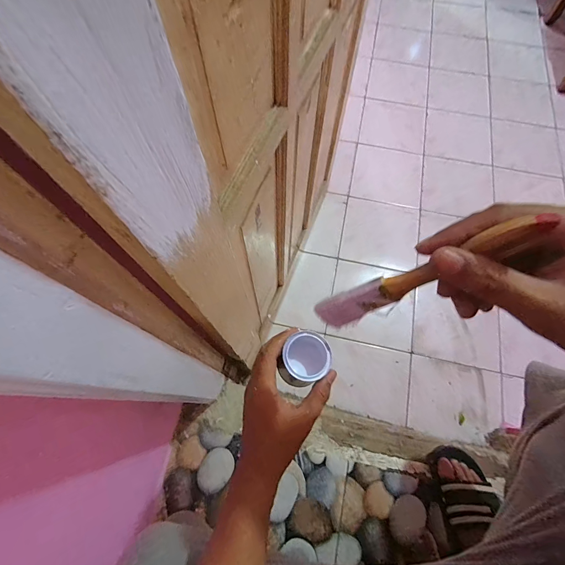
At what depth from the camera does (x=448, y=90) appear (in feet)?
5.38

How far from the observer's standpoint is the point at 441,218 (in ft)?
4.14

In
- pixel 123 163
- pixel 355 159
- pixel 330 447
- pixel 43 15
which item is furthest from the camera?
pixel 355 159

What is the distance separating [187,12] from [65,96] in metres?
0.11

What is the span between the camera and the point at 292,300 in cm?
118.3

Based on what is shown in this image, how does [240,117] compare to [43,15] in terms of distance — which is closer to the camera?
[43,15]

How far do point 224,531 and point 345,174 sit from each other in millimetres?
1292

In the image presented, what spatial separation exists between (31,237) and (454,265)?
9.20 inches

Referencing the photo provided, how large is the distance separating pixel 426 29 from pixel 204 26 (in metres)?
2.35

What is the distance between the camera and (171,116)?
0.610ft

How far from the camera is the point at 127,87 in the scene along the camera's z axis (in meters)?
0.15

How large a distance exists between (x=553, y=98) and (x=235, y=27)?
2.06 meters

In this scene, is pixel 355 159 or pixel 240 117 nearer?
pixel 240 117

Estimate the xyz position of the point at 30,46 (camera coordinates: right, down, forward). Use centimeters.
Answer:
(-8.6, -8.1, 10.6)

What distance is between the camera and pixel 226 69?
24.3 cm

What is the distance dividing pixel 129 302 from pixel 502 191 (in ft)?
5.64

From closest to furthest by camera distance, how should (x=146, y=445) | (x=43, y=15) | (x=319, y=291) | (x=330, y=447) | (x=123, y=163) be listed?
(x=43, y=15) < (x=123, y=163) < (x=146, y=445) < (x=330, y=447) < (x=319, y=291)

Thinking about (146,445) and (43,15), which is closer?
(43,15)

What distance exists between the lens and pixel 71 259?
0.20 meters

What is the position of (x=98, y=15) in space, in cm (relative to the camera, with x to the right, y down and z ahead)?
(-7.4, -10.6, 12.4)

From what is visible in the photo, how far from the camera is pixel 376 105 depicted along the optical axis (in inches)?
56.39

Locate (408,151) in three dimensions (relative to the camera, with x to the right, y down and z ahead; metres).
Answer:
(0.551, -0.573, 1.357)

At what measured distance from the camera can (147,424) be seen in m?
0.62
